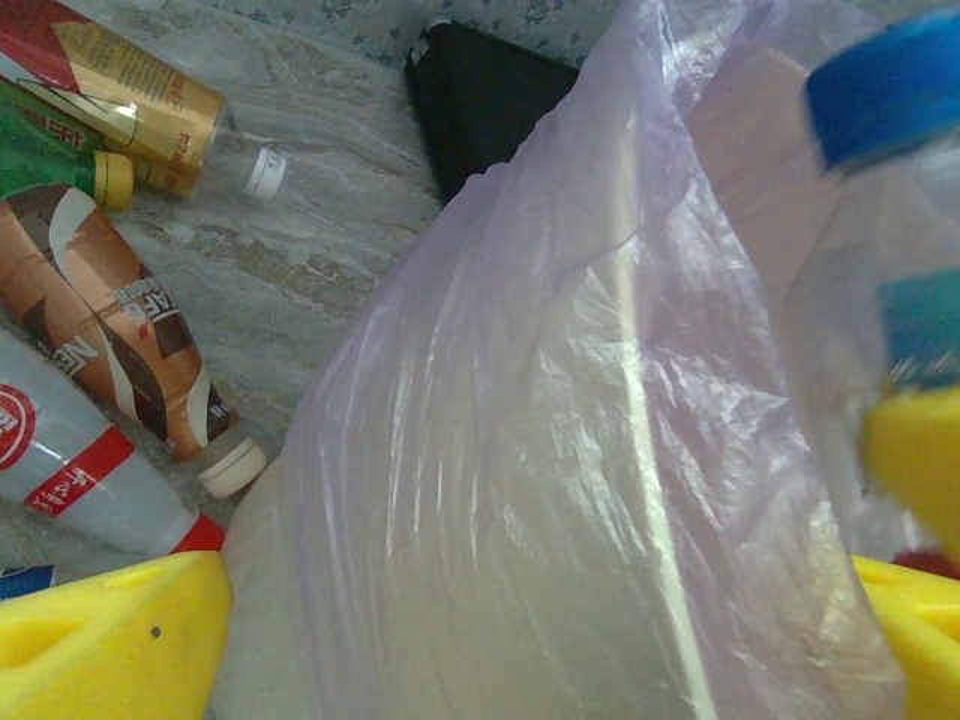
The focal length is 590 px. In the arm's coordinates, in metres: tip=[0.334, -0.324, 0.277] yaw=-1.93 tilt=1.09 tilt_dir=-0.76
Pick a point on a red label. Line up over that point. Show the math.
Red label: at (18, 419)
Going straight down, the gripper lands at: (166, 650)
Offset right in the picture: about -0.084 m
Offset up in the picture: about 0.078 m
Picture right, in the arm's axes = (cos(yaw), sin(yaw)) = (cos(-1.93), sin(-1.93)) = (-0.352, -0.936)
Picture up, in the arm's axes = (-sin(yaw), cos(yaw)) = (0.936, -0.352)
Move = offset right * picture right + offset up * picture up = -0.084 * (-0.352, -0.936) + 0.078 * (0.936, -0.352) = (0.103, 0.051) m
Target = tip + move = (0.334, -0.324) + (0.103, 0.051) = (0.437, -0.273) m
Length of the move = sqrt(0.103^2 + 0.051^2) = 0.115 m
Already lined up (within 0.02 m)? 0.115 >= 0.02, so no
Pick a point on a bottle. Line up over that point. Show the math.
Bottle: at (75, 284)
Going straight down, the gripper lands at: (166, 650)
Offset right in the picture: about -0.083 m
Offset up in the picture: about 0.140 m
Picture right, in the arm's axes = (cos(yaw), sin(yaw)) = (cos(-1.93), sin(-1.93)) = (-0.352, -0.936)
Picture up, in the arm's axes = (-sin(yaw), cos(yaw)) = (0.936, -0.352)
Move = offset right * picture right + offset up * picture up = -0.083 * (-0.352, -0.936) + 0.140 * (0.936, -0.352) = (0.160, 0.028) m
Target = tip + move = (0.334, -0.324) + (0.160, 0.028) = (0.494, -0.296) m
Length of the move = sqrt(0.160^2 + 0.028^2) = 0.162 m
Already lined up (within 0.02 m)? 0.162 >= 0.02, so no
